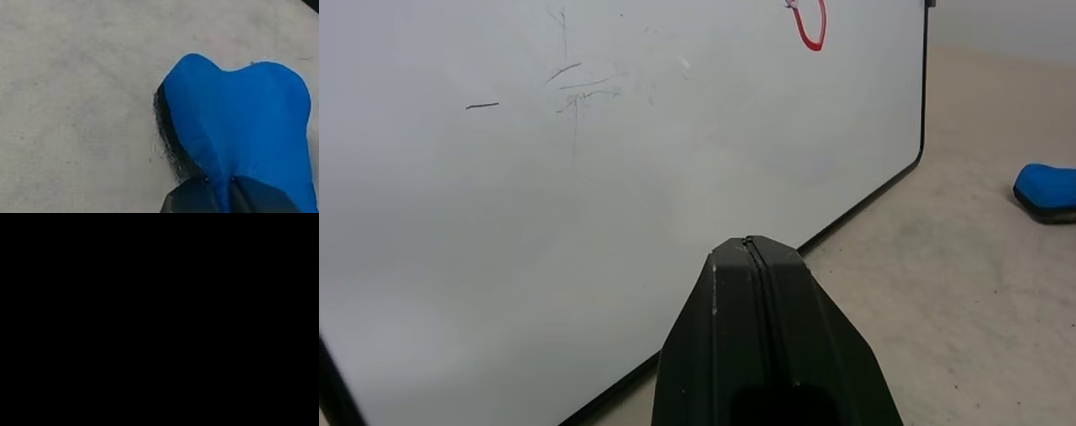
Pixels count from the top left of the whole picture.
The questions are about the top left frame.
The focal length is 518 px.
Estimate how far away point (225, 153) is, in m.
0.11
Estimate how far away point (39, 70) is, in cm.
13.3
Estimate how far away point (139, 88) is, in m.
0.14
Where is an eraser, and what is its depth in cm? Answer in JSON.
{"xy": [242, 120], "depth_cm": 11.6}
